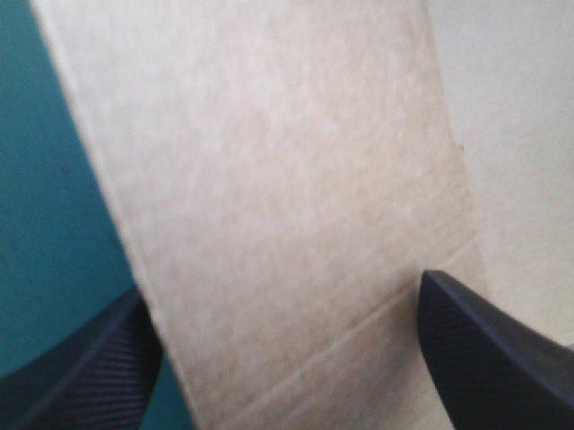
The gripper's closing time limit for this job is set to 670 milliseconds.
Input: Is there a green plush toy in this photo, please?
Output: No, there isn't.
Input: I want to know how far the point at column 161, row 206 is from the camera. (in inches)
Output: 3.5 inches.
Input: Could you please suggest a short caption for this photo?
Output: Close-up of a beige, creased surface
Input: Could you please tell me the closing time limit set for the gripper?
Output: The gripper's closing time limit is 670 milliseconds.
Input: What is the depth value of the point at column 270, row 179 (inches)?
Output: 4.0 inches.
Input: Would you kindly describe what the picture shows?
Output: It is a close-up of a light beige, paper-like or cardboard-like surface with a crease across it, beside a dark teal area, with blurry dark gripper tips at the lower edge.
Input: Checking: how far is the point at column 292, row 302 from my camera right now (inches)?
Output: 4.1 inches.
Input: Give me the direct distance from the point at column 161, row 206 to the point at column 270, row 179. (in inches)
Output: 1.0 inches.
